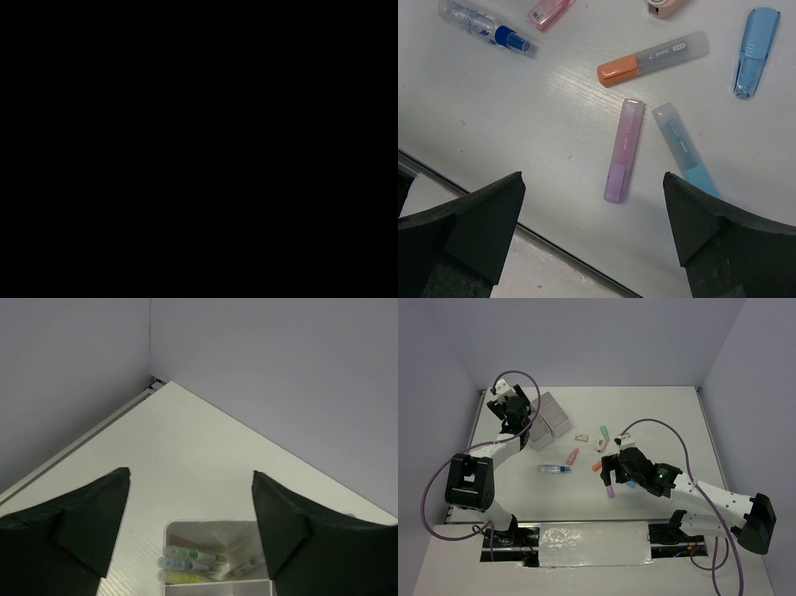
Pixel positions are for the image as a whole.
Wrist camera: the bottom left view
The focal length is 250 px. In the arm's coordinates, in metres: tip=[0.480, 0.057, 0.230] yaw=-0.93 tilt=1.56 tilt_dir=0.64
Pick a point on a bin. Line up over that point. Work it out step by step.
Bin: at (214, 530)
Where the gripper would land: (173, 524)
Gap right in the image: about 0.040 m
Gap up in the image: about 0.003 m
Image right, in the arm's axes = (cos(yaw), sin(yaw)) = (cos(-0.93), sin(-0.93)) = (0.598, -0.802)
Image up, in the arm's axes = (-sin(yaw), cos(yaw)) = (0.802, 0.598)
Move = gap right * image right + gap up * image up = 0.040 * (0.598, -0.802) + 0.003 * (0.802, 0.598) = (0.026, -0.030) m
New position = tip + move = (0.480, 0.057) + (0.026, -0.030) = (0.506, 0.027) m
Length of the move = sqrt(0.026^2 + (-0.030)^2) = 0.040 m
Already lined up (within 0.02 m)? 0.040 >= 0.02, so no
